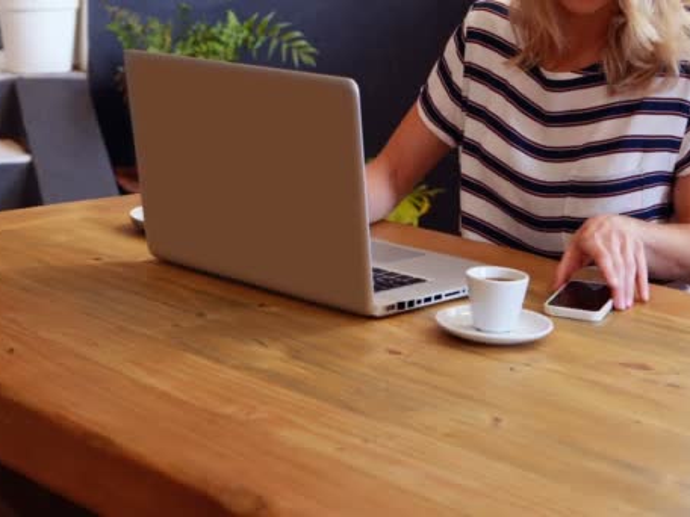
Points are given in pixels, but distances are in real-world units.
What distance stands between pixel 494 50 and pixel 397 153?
0.23 m

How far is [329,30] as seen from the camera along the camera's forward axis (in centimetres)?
393

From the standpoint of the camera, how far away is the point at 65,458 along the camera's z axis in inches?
43.9

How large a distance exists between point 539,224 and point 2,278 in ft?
2.68

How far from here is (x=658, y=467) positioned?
102 cm

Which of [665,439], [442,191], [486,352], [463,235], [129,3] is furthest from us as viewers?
[442,191]

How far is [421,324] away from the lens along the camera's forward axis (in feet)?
4.62

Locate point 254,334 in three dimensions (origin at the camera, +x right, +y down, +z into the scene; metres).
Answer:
(-0.10, 0.08, 1.37)

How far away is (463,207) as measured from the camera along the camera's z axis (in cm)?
206

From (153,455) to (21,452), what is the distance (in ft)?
0.62

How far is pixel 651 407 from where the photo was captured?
3.81 ft

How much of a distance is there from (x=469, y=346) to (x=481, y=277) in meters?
0.08

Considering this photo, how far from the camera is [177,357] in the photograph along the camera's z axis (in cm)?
129

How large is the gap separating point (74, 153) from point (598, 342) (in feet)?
7.22

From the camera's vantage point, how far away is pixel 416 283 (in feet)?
4.97

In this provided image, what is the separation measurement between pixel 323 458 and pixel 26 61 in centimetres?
254

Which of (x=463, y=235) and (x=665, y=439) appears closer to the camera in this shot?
(x=665, y=439)

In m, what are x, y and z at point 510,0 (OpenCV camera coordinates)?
(0.27, -0.42, 2.06)

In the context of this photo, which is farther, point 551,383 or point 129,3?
point 129,3

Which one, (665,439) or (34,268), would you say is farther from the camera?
(34,268)

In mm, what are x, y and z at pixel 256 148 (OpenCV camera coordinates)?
(-100, -124, 1429)

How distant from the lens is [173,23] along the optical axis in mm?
3563

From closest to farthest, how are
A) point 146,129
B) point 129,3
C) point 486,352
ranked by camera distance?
point 486,352 → point 146,129 → point 129,3
